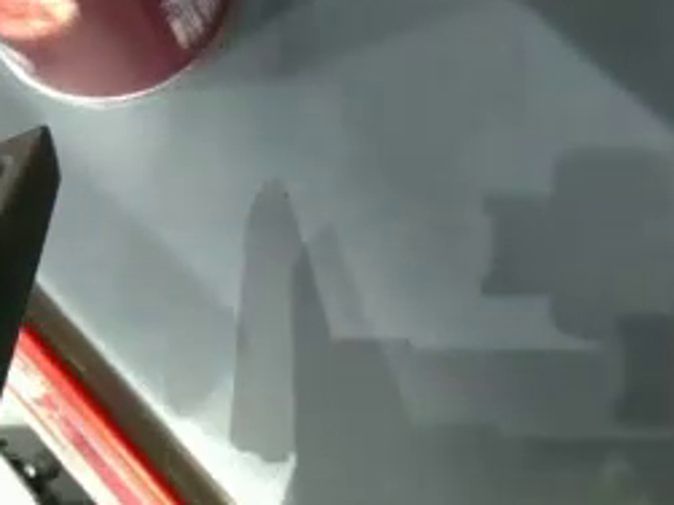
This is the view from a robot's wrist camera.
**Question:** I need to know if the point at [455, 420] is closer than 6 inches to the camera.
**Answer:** No.

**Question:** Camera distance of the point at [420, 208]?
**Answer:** About 9.1 inches.

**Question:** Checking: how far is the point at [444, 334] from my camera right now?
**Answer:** About 8.8 inches.

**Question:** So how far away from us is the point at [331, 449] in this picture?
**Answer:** About 8.5 inches.

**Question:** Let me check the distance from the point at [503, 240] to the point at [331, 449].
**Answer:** About 2.7 inches.

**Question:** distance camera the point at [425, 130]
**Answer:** About 9.3 inches.

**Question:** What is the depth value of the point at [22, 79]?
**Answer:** About 9.4 inches.

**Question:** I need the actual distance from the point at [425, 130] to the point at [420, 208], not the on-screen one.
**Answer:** About 0.9 inches.

